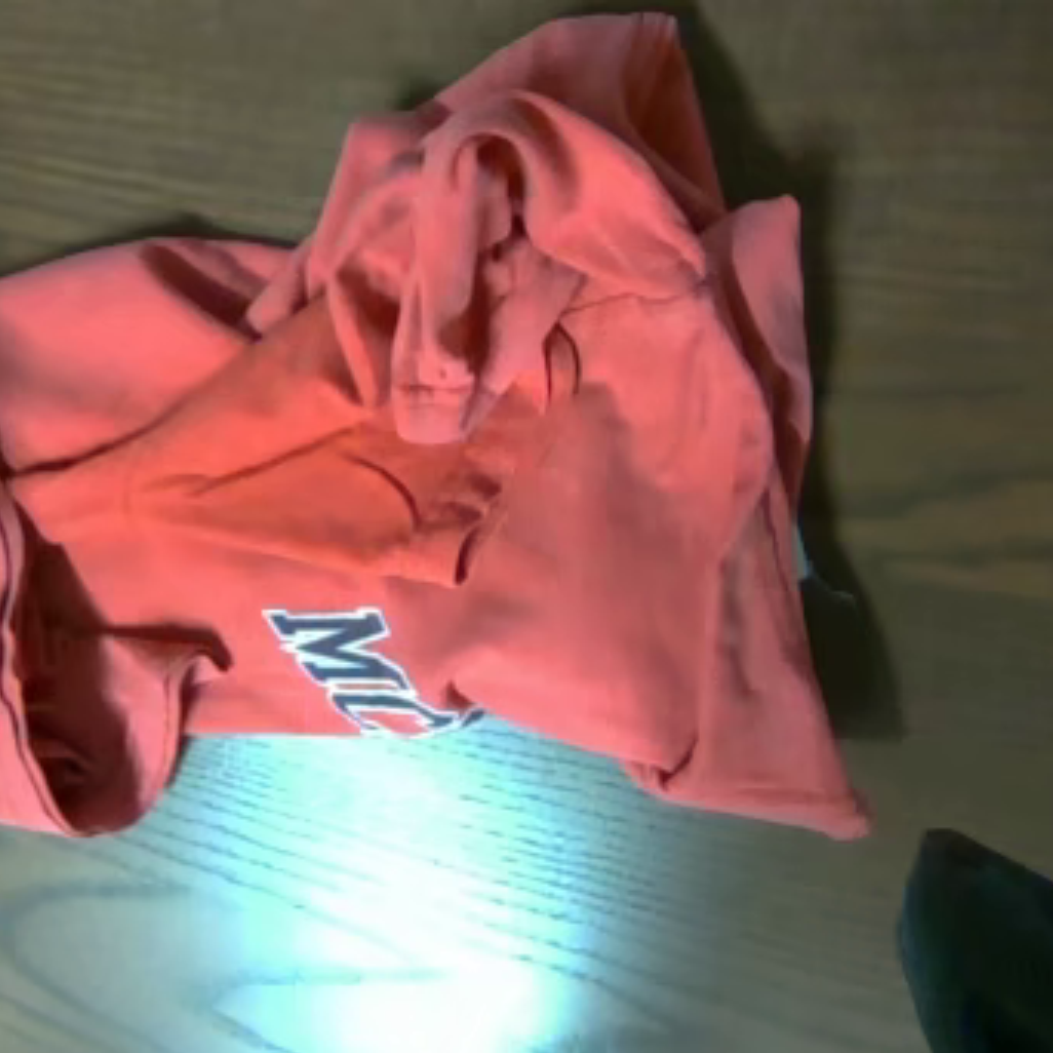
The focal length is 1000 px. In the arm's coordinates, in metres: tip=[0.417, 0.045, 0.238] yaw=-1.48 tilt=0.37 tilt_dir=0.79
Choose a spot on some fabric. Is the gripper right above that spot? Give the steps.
Fabric: pixel (358, 481)
Spot straight below the gripper: (573, 566)
Offset right in the picture ≈ -0.069 m
Offset up in the picture ≈ 0.021 m
Picture right, in the arm's axes = (cos(yaw), sin(yaw)) = (cos(-1.48), sin(-1.48)) = (0.091, -0.996)
Picture up, in the arm's axes = (-sin(yaw), cos(yaw)) = (0.996, 0.091)
Move = offset right · picture right + offset up · picture up = -0.069 · (0.091, -0.996) + 0.021 · (0.996, 0.091) = (0.015, 0.071) m
Goal = tip + move = (0.417, 0.045) + (0.015, 0.071) = (0.432, 0.116) m
Distance to move = √(0.015² + 0.071²) = 0.073 m
Lined up (within 0.02 m)? 0.073 ≥ 0.02, so no
